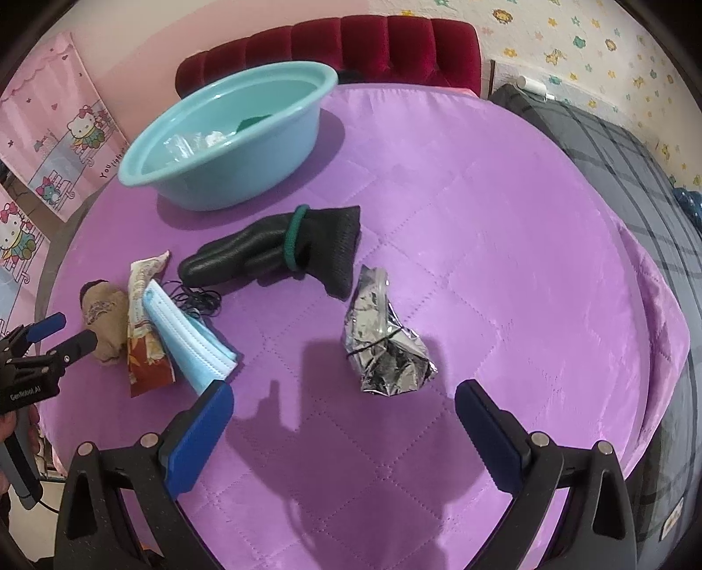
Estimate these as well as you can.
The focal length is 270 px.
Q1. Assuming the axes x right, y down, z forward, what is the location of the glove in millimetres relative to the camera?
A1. (-44, -36, 177)

